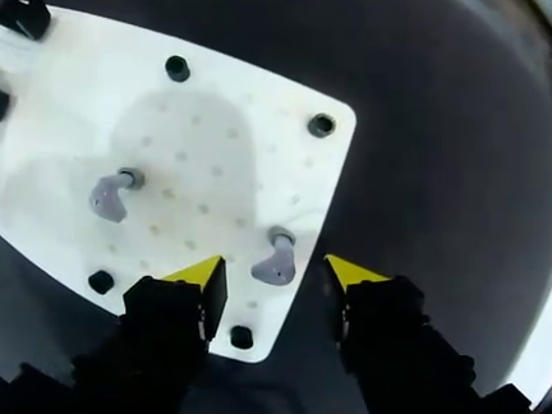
Identify the one closer to the camera: the grey earbud near column 274, row 260 or the spot at column 257, row 362. the grey earbud near column 274, row 260
How far back from the lens is the spot at column 325, row 148? 0.138 m
what is the distance from camera to the spot at column 123, row 69 minus the distance to the spot at column 203, row 280 0.030 m
How much distance separates the camera from the spot at column 208, row 164? 0.129 m
What's the spatial distance between the spot at column 123, row 69 and the grey earbud near column 274, row 260? 0.126 m
